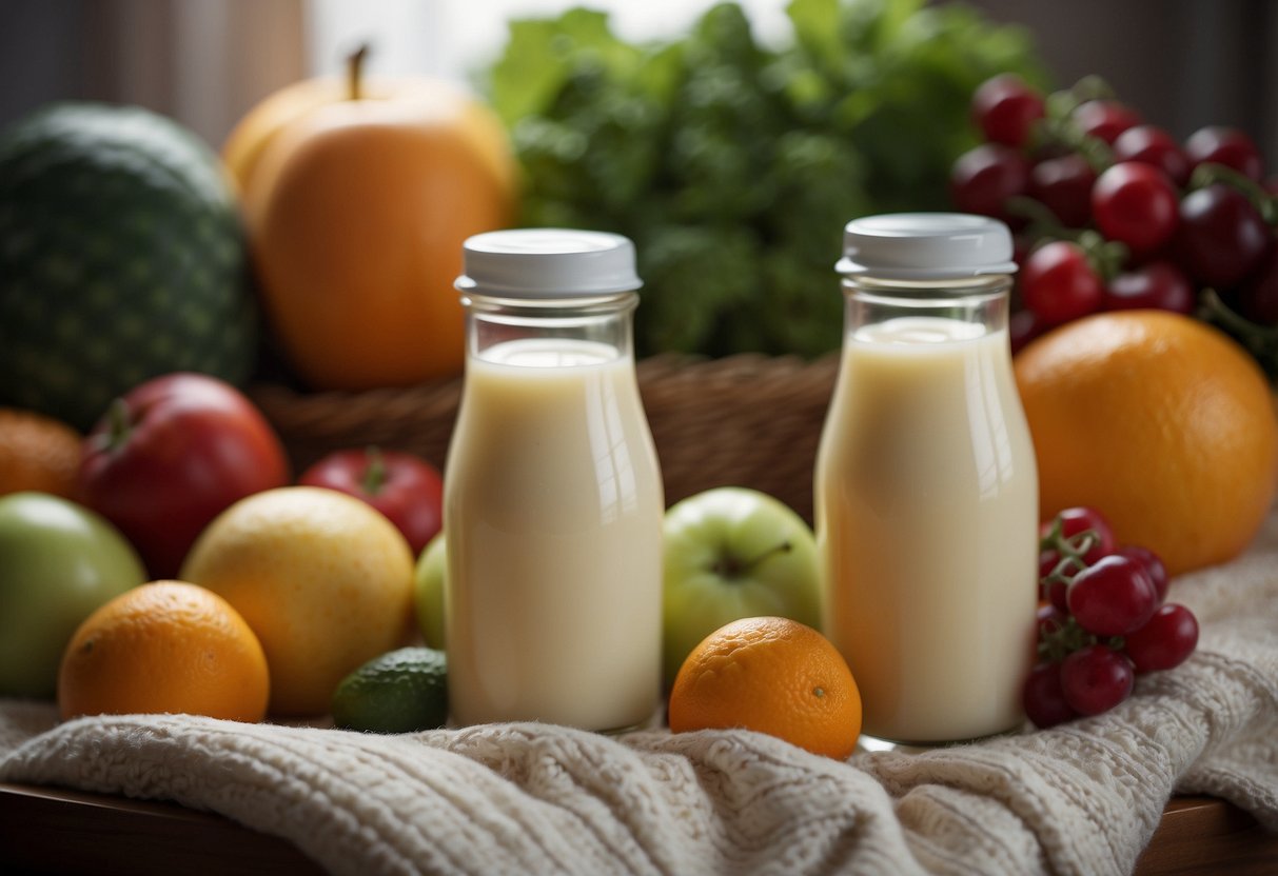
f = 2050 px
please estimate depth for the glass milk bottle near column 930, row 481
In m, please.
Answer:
0.610 metres.
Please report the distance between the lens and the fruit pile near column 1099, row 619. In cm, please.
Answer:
61.5 centimetres.
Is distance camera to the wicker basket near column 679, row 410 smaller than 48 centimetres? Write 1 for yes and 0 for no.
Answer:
0
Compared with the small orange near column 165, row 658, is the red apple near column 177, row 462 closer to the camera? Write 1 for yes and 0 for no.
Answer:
0
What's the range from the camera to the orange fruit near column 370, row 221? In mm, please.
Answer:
788 millimetres.
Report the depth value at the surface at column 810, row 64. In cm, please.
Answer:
85.1 centimetres.
